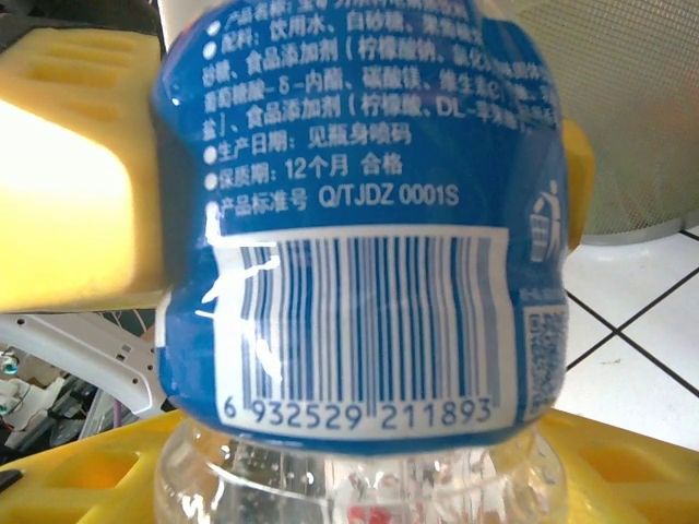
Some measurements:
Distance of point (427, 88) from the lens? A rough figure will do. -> 0.05 m
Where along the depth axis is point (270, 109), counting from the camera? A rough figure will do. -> 0.05 m
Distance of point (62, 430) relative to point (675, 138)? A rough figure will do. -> 1.48 m
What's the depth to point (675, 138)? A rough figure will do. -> 0.31 m
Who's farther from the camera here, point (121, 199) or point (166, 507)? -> point (166, 507)
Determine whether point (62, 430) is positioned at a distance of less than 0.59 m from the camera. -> no
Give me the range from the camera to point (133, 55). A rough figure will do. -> 0.07 m
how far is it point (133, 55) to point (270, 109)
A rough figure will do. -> 0.04 m
